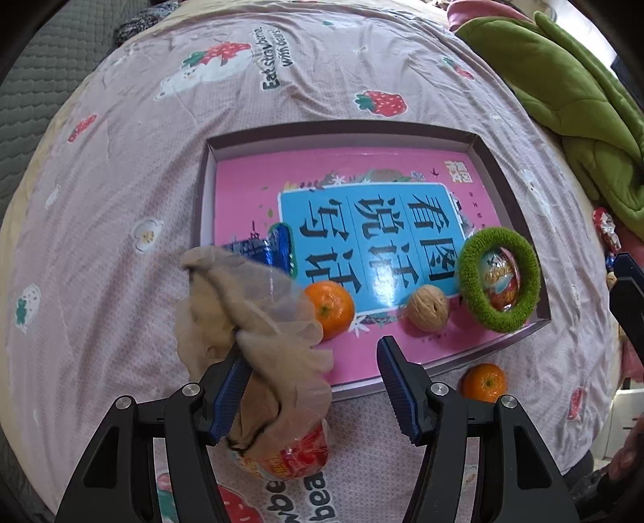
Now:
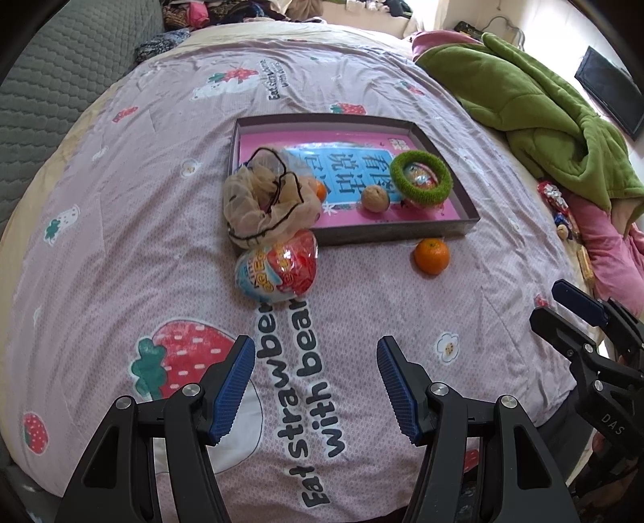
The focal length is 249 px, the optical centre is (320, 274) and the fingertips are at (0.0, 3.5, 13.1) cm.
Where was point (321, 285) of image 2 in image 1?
[340, 445]
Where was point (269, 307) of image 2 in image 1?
[279, 484]
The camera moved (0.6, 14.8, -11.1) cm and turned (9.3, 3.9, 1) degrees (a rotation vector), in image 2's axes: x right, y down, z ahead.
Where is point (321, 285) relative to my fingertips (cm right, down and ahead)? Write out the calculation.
Same point in image 1: (340, 445)
Lens distortion: too large to triangulate
Estimated depth ≈ 25.2 cm
Right of the camera = (x − centre x) × depth / focal length = (321 − 320) × 25.2 / 249 = 0.1 cm
Down from the camera = (y − centre y) × depth / focal length = (285 − 274) × 25.2 / 249 = 1.1 cm
Offset = (right, down, depth) − fingertips = (0.1, 1.1, 25.2) − (0.0, 3.5, 13.1) = (0.1, -2.4, 12.1) cm
Would closing now pinch that exact spot? no
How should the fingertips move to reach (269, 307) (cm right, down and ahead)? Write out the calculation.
Same point in image 1: (279, 484)
Lens distortion: too large to triangulate
Estimated depth ≈ 23.4 cm
Right of the camera = (x − centre x) × depth / focal length = (269 − 320) × 23.4 / 249 = -4.8 cm
Down from the camera = (y − centre y) × depth / focal length = (307 − 274) × 23.4 / 249 = 3.1 cm
Offset = (right, down, depth) − fingertips = (-4.8, 3.1, 23.4) − (0.0, 3.5, 13.1) = (-4.8, -0.4, 10.3) cm
Would closing now pinch that exact spot? no
